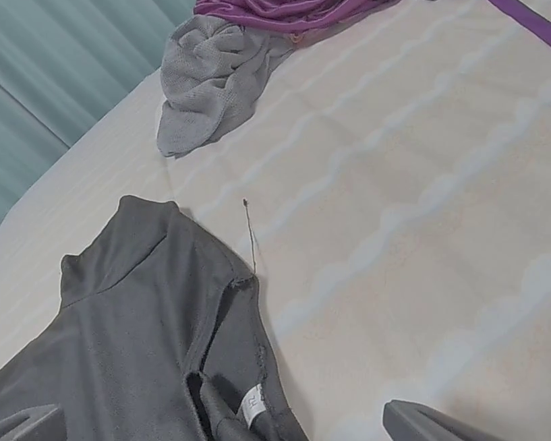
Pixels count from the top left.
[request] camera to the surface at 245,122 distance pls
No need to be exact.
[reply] 40 centimetres
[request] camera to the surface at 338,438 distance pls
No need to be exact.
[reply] 14 centimetres
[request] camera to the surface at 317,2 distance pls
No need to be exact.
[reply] 41 centimetres
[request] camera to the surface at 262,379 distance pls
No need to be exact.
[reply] 17 centimetres
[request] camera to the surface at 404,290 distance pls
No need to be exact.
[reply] 17 centimetres
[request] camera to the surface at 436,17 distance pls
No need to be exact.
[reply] 32 centimetres
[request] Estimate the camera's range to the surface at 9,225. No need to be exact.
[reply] 102 centimetres
